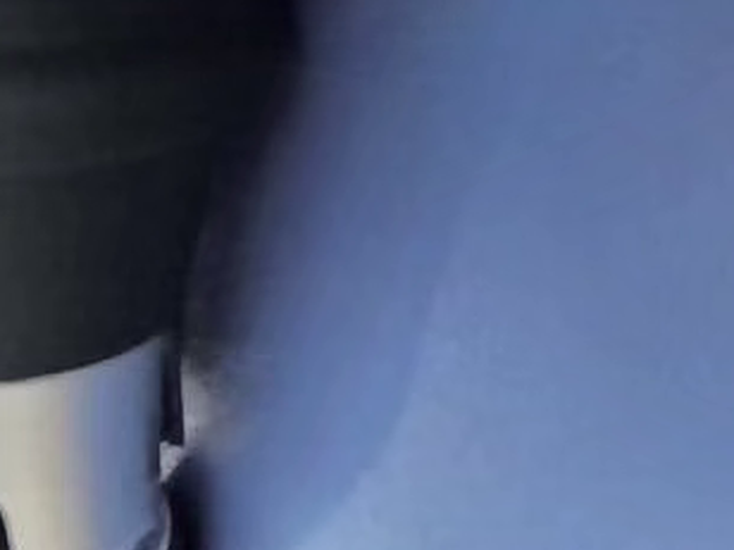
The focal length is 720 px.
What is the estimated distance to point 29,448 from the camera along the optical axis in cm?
9.9

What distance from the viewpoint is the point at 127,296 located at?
93 mm

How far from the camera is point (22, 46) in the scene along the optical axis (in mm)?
92

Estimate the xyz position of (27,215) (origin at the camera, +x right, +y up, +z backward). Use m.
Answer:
(-0.037, 0.007, -0.080)

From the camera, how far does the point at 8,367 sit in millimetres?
92

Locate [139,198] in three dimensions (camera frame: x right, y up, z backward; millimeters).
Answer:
(-26, 9, -84)

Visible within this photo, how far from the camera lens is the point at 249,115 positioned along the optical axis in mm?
137

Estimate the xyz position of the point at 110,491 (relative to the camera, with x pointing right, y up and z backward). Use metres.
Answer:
(-0.036, -0.031, -0.107)

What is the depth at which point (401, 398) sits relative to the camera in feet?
0.47

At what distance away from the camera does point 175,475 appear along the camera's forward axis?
154 millimetres

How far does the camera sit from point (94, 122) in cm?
7.5

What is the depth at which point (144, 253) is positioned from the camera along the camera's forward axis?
0.295ft
